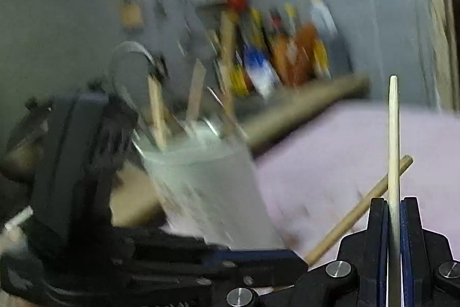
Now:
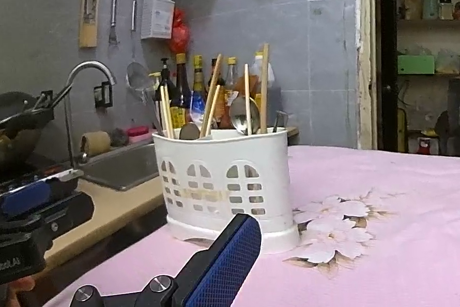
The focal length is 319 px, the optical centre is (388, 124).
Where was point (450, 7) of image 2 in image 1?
out of view
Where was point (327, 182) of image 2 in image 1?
[360, 167]
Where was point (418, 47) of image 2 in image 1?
out of view
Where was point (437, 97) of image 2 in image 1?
out of view
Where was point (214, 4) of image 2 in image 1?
out of view
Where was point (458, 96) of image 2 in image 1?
out of view
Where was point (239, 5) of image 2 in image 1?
out of view
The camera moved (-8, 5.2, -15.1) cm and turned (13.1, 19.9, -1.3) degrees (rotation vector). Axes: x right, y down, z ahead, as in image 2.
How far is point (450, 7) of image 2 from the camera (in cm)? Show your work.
Match in image 1: out of view, so can't triangulate
Depth: about 216.4 cm
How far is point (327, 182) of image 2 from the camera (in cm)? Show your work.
Match in image 1: (360, 167)
Lens distortion: small
Without the rotation = (360, 167) rotated by (-13.1, -19.9, 1.3) degrees = (231, 252)
Disparity in x = 231 - 327 = -96 px
Pixels from centre = 231 - 388 = -157 px
Depth = (focal length * move right - pixels from centre * move ahead) / disparity = (319 * (-8) - (-157) * (-15.1)) / (-96) = (-2552 - 2370.7) / (-96) = -4922.7 / (-96) = 51.3 cm
